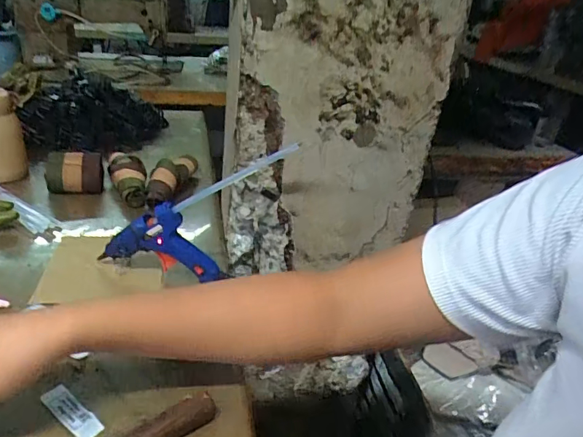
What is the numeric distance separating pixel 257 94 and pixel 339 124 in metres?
0.089

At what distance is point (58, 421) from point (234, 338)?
155 millimetres

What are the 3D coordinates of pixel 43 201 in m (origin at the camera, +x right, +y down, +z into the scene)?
(-0.379, -0.026, 0.676)

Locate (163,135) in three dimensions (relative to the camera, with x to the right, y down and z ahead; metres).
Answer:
(-0.276, -0.179, 0.969)

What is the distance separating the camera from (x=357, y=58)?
1.451ft

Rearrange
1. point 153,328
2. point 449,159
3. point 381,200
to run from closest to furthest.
1. point 153,328
2. point 381,200
3. point 449,159

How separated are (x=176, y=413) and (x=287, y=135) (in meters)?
0.277

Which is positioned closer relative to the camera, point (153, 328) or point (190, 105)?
point (153, 328)

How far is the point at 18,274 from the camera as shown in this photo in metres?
0.495

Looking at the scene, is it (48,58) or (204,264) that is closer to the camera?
(204,264)

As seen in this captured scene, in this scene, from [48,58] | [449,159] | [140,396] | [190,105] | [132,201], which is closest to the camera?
[140,396]

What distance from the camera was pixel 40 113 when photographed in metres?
0.888

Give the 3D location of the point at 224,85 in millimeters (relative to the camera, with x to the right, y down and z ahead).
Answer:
(-209, -417, 1419)

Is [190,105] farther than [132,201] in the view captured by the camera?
Yes

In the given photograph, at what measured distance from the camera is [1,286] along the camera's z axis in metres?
0.471

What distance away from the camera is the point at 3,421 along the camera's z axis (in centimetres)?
34.1

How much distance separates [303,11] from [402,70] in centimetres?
11.4

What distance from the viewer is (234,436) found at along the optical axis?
0.347m

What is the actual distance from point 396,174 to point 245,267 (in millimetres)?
235

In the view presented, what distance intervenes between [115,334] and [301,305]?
0.449ft

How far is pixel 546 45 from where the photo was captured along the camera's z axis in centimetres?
194.4

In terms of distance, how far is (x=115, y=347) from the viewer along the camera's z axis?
1.064 ft

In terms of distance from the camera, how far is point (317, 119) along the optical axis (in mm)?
465
